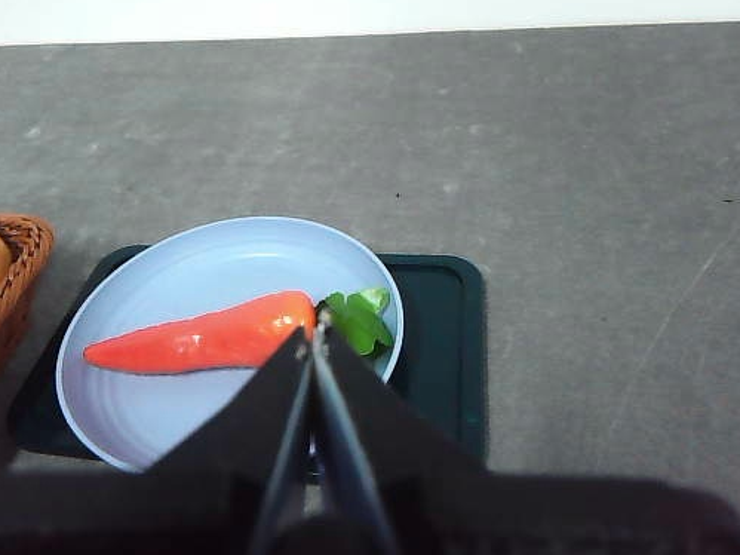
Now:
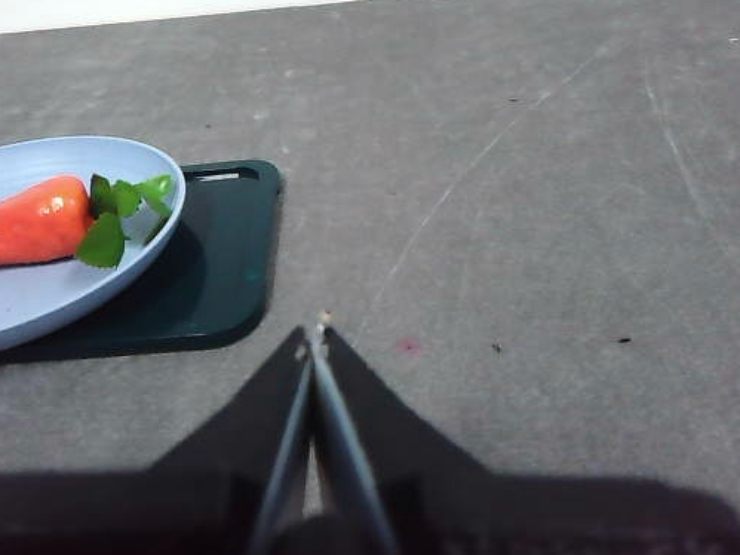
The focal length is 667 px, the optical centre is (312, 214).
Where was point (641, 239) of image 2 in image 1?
out of view
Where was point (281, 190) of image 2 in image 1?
[483, 297]
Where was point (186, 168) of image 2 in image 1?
[387, 259]
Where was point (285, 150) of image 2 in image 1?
[481, 241]
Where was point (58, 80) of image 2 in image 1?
[242, 113]
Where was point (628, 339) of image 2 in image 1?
out of view
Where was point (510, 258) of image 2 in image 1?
[738, 430]
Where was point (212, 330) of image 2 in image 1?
hidden
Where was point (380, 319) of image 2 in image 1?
hidden
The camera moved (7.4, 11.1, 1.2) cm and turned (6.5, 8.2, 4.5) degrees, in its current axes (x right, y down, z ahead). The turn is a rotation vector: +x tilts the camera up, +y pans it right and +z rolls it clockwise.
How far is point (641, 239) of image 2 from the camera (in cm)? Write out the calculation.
In image 1: out of view, so can't triangulate
Depth ≈ 34.1 cm
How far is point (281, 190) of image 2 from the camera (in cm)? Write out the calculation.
In image 1: (483, 297)
Lens distortion: small
Without the rotation = (483, 297) rotated by (-6.5, -8.2, -4.5) degrees = (395, 362)
Shift in y = 362 - 190 = 172 px
Pixels from centre = 362 - 214 = 148 px
Depth = (focal length × move down - pixels from centre × move ahead) / shift = (667 × 11.1 - 148 × 1.2) / 172 = (7403.7 - 177.6) / 172 = 7226.1 / 172 = 42.0 cm
